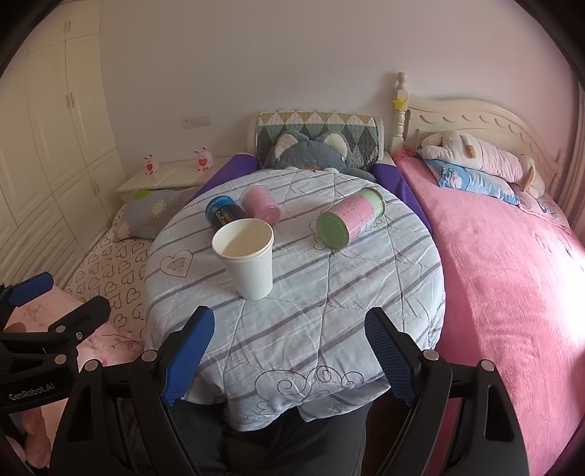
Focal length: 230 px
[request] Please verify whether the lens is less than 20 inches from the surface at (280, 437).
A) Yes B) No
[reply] A) Yes
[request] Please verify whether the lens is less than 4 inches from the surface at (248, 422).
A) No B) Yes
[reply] A) No
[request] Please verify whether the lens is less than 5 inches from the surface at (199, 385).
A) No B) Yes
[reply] A) No
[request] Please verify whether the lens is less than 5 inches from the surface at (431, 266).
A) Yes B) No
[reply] B) No
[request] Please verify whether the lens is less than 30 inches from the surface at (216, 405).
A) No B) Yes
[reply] B) Yes
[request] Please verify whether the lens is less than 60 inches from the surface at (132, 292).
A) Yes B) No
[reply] A) Yes
